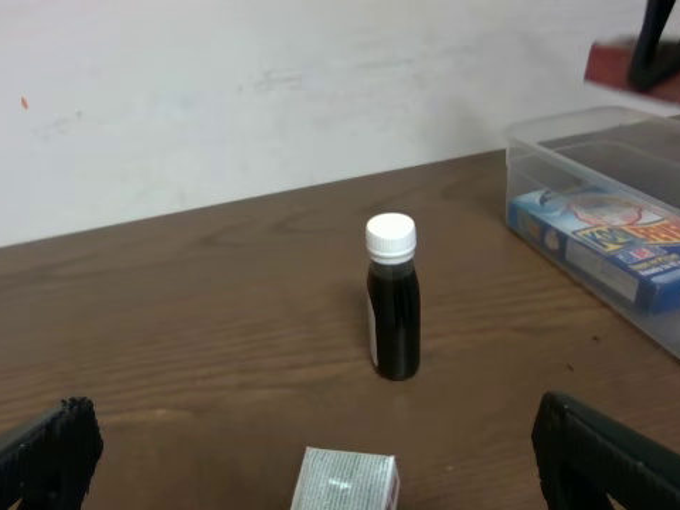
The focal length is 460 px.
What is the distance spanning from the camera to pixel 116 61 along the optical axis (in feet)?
1.64

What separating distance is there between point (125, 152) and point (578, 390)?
0.53 metres

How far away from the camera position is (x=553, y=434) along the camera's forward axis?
0.09 meters

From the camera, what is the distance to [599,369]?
0.32 m

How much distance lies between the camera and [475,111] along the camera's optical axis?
0.63 meters

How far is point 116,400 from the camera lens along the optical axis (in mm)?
328

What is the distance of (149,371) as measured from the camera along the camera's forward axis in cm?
35.1

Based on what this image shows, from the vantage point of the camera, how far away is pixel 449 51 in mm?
583

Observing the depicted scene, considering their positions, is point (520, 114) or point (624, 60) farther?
point (520, 114)

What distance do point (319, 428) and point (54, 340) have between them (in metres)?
0.26

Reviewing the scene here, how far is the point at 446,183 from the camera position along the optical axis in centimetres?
59.1

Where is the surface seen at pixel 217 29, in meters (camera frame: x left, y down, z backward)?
(0.138, -0.255, -0.508)

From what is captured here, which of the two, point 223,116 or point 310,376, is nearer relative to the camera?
point 310,376

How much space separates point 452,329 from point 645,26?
0.749 ft

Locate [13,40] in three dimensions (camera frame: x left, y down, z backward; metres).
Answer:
(0.355, -0.234, -0.470)

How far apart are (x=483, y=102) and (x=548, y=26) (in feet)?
0.38

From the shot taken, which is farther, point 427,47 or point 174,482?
point 427,47

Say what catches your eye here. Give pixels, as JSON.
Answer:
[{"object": "container", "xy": [557, 142]}]
